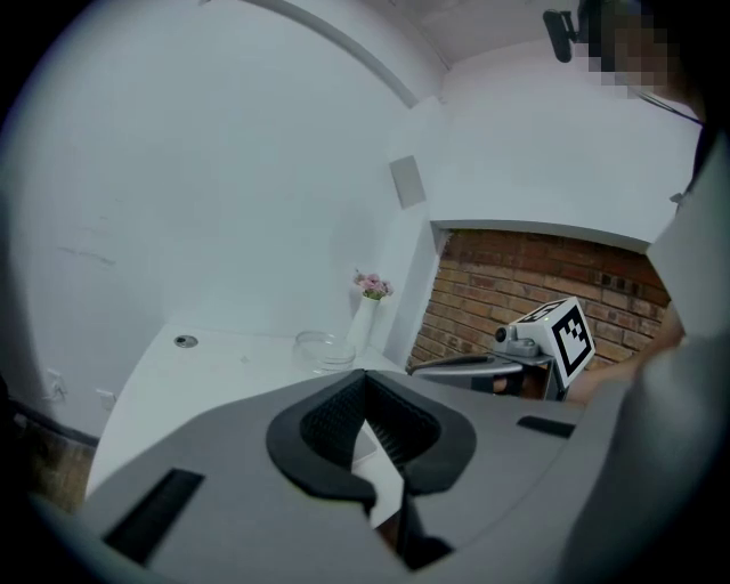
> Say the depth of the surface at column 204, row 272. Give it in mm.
402
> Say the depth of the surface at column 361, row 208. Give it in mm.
676
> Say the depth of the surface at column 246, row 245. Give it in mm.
466
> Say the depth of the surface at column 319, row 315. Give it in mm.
675
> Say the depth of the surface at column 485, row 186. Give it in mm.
553
